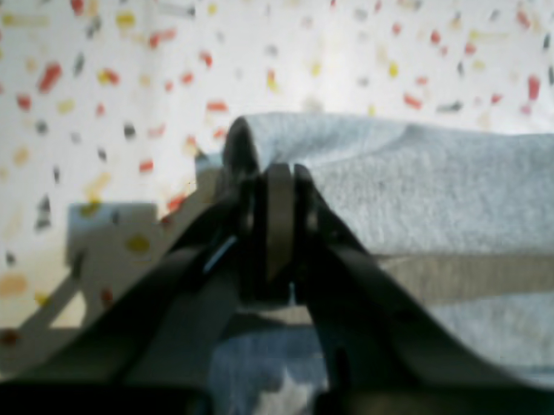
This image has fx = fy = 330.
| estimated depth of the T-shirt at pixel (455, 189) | 0.17 m |
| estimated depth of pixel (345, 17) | 0.23 m |
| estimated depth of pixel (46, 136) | 0.19 m |
